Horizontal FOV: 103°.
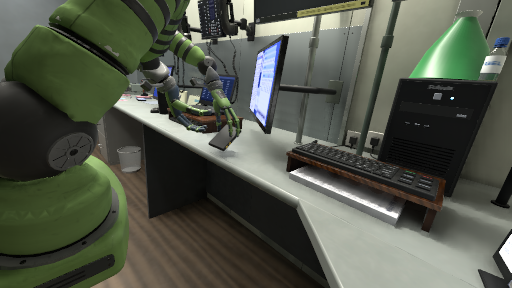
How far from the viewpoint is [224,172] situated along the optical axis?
1919 mm

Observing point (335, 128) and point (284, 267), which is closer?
point (335, 128)

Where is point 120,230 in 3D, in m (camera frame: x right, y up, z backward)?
(-0.235, -0.150, -0.354)

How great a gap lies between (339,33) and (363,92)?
0.33 metres

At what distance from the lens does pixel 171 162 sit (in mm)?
1831

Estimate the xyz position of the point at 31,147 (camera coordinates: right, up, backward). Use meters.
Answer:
(-0.235, -0.004, -0.214)

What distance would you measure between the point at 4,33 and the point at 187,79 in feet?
11.90

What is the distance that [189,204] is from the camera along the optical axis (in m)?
2.09

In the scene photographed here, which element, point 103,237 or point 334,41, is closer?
point 103,237

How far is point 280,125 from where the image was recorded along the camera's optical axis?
1.41m

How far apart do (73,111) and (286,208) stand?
4.536 ft

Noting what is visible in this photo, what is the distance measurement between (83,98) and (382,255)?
1.754 ft

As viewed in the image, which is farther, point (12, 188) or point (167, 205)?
point (167, 205)

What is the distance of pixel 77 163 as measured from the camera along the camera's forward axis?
26.1 cm

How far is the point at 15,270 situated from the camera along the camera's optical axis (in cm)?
26.5

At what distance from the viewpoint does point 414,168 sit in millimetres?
674

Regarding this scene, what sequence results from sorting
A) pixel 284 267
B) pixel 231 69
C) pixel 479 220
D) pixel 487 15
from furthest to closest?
pixel 231 69, pixel 284 267, pixel 487 15, pixel 479 220

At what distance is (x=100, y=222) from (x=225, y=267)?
1319 mm

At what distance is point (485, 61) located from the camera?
0.55 meters

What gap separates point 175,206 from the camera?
6.508 feet

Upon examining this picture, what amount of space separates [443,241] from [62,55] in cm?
71.9

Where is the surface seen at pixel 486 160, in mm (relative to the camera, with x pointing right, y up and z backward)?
(864, -62, -765)

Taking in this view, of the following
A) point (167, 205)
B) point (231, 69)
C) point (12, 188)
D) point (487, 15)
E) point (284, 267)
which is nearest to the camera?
point (12, 188)
